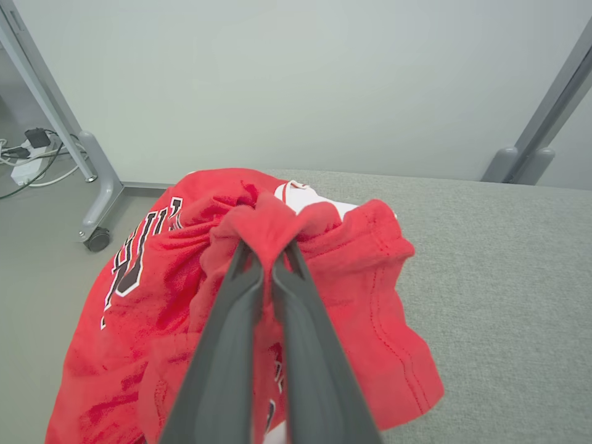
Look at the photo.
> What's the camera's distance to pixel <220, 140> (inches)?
It's about 27.3 in away.
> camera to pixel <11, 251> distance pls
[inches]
It's 30.9 in away.
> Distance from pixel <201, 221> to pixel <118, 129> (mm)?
Roughly 580 mm in a straight line.
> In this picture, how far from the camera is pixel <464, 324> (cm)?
Pixel <464, 324> sits about 26.5 cm away.
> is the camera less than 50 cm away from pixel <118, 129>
no
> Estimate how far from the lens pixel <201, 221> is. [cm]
Looks like 29.2 cm.
